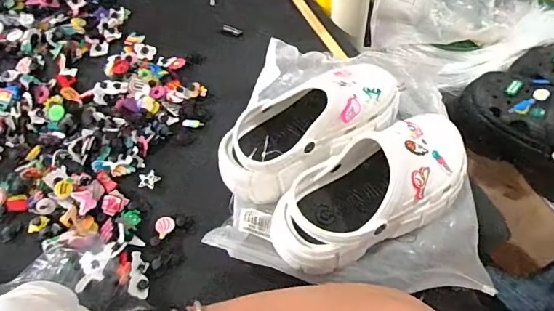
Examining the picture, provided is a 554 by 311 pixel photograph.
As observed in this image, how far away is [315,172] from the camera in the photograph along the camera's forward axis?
1.506ft

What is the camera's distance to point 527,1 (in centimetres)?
86.7

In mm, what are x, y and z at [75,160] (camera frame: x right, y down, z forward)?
(-264, 7, 547)

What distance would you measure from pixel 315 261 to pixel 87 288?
0.260 m

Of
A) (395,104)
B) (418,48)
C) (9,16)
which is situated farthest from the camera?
(418,48)

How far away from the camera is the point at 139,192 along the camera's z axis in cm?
53.9

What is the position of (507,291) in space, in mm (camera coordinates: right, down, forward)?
(403, 237, 729)

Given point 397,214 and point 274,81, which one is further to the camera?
point 274,81

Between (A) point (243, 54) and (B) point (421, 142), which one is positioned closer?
(B) point (421, 142)

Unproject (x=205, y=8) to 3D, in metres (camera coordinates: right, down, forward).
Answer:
(-0.128, -0.263, 0.747)

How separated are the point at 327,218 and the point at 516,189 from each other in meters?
0.400

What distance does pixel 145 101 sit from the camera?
0.610m

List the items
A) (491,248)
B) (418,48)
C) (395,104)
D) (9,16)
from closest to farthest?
(395,104) → (491,248) → (9,16) → (418,48)

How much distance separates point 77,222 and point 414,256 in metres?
0.401

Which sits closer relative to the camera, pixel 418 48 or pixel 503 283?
pixel 503 283

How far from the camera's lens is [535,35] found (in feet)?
2.710

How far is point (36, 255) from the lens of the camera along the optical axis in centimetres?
49.3

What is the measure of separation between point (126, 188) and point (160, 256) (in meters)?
0.105

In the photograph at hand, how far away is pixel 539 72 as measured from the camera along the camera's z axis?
70.0 centimetres

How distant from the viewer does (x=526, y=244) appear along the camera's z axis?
0.622m

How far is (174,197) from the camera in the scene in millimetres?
540

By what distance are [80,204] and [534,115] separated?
0.664 m

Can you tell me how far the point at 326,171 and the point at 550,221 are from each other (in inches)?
16.12
